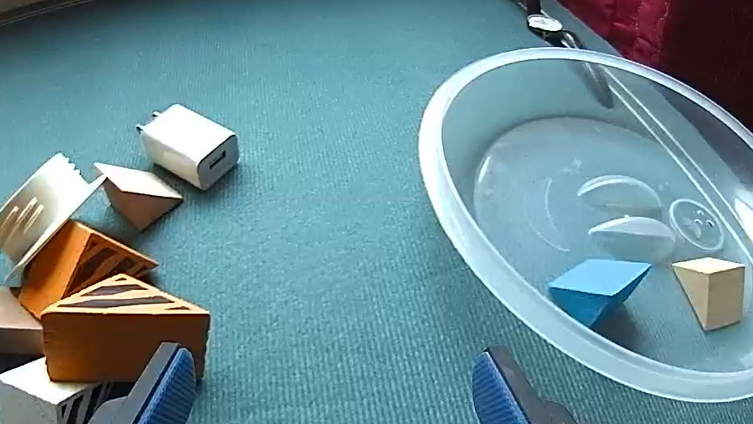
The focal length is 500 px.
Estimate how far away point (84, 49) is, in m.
0.353
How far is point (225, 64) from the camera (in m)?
0.326
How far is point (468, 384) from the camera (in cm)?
17.3
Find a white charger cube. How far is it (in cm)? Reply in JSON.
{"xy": [187, 144], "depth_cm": 23.4}
